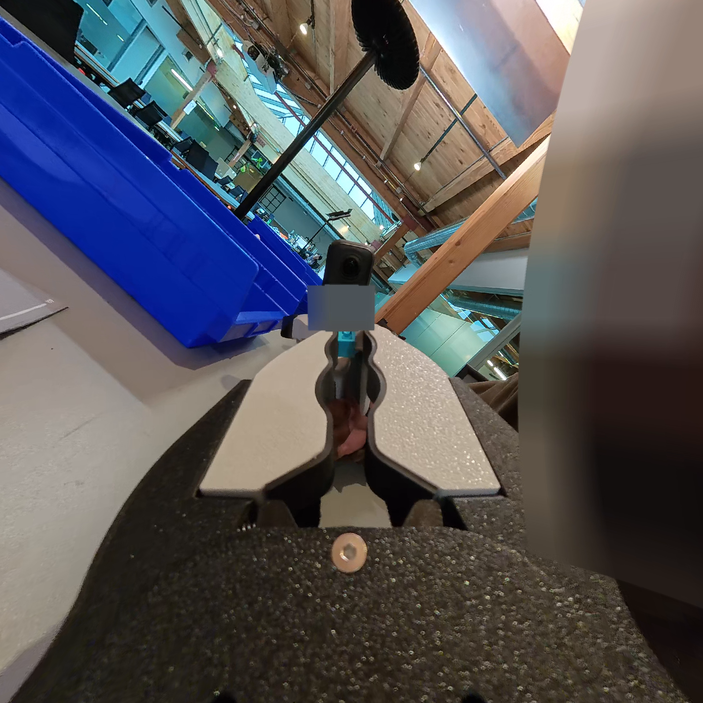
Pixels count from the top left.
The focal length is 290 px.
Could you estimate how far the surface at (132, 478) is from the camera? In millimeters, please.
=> Roughly 146 millimeters.
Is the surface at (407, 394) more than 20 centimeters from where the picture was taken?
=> no
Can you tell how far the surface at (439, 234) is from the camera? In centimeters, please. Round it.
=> The depth is 451 centimeters.
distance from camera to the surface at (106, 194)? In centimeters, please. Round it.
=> It's roughly 25 centimeters from the lens.
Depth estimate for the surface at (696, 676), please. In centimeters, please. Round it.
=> 15 centimeters from the camera.
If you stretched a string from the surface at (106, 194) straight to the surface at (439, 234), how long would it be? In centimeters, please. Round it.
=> Looks like 483 centimeters.
